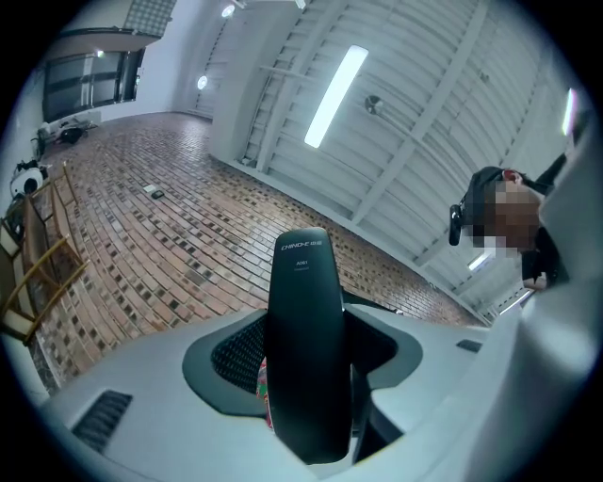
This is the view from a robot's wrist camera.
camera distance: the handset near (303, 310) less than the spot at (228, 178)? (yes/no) yes
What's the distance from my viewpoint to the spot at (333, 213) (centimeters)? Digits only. 185.4
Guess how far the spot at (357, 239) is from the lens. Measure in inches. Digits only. 65.5
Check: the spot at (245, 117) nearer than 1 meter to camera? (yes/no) no
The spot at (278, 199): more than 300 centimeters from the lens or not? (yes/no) no
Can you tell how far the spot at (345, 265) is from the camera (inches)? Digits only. 49.0
